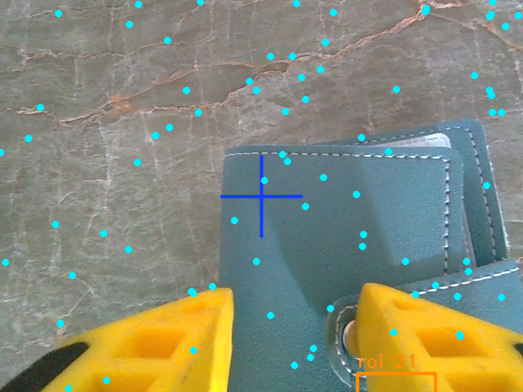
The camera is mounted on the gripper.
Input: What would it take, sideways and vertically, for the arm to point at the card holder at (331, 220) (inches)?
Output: 0.3 inches right, then 0.8 inches up
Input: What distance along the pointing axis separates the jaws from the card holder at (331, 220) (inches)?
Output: 0.3 inches
